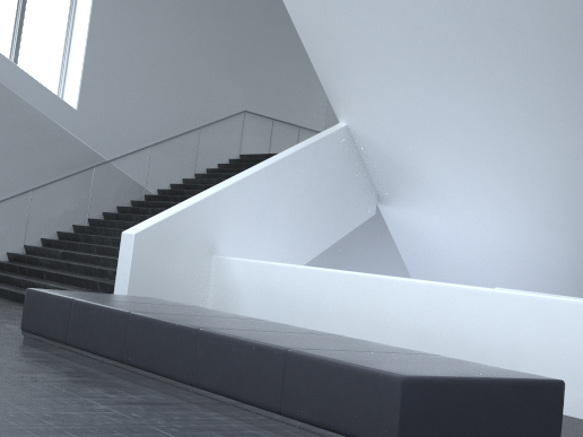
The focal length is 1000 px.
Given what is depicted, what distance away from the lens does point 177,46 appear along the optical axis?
2291cm

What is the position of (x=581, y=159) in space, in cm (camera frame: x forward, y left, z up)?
(1297, -379, 77)

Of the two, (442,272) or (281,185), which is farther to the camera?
(442,272)

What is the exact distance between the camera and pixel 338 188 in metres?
18.2

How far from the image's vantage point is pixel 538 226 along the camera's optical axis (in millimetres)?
15364

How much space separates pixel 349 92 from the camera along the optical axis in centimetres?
1710

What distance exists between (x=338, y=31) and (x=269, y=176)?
101 inches

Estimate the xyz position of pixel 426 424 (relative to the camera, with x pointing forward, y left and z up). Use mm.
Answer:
(5988, -797, -1207)

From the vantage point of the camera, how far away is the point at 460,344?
420 inches

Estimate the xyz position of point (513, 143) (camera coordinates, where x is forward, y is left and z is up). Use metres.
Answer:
(14.04, -3.14, 1.05)

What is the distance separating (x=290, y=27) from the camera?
85.5 ft

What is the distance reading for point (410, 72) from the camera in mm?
14837

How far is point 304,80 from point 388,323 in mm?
15850

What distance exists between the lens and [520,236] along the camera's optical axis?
16.1m

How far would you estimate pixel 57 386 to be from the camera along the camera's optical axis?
25.7 ft

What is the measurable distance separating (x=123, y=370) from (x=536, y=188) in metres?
7.87

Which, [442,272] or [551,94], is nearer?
[551,94]

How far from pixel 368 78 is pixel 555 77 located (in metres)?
4.57

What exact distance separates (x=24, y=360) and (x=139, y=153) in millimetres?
13375

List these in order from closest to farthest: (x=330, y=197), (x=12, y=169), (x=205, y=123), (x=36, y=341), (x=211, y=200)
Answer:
(x=36, y=341)
(x=211, y=200)
(x=330, y=197)
(x=12, y=169)
(x=205, y=123)

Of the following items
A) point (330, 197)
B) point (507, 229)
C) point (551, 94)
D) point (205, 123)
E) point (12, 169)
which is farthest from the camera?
point (205, 123)

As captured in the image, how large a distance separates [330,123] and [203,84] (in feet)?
16.0

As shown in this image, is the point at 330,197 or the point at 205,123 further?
the point at 205,123
